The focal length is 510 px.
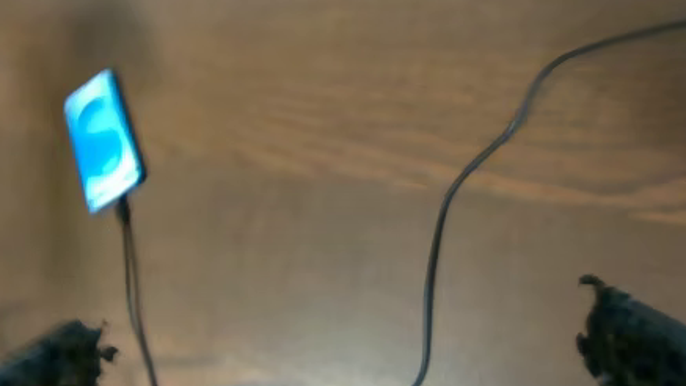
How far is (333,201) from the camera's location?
0.458m

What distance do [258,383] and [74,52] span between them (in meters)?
0.465

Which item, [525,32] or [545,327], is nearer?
[545,327]

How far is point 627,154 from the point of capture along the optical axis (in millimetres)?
388

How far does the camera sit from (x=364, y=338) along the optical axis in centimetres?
42.4

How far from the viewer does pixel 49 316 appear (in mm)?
538

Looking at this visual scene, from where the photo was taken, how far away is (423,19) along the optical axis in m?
0.467

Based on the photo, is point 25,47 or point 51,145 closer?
point 51,145

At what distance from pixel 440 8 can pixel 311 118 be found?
15.6cm

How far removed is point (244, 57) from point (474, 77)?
23.9 cm

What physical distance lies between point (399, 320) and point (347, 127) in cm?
17.5

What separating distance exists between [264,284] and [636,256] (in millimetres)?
296

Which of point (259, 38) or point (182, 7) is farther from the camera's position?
point (182, 7)

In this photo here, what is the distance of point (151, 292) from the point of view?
1.645ft

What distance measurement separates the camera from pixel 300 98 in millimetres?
492

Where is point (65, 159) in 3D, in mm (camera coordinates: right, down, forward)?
(-326, -39, 581)

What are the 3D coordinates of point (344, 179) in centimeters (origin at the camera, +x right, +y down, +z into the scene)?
(0.1, -1.2, 45.9)

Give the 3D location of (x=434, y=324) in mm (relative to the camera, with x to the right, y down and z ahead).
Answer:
(71, 102, 408)

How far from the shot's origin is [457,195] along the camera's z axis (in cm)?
42.3

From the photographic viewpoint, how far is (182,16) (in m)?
0.569

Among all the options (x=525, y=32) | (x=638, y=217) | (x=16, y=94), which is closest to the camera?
(x=638, y=217)

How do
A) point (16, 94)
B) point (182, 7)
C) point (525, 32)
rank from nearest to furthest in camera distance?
point (525, 32) < point (182, 7) < point (16, 94)

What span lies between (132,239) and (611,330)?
1.664 ft
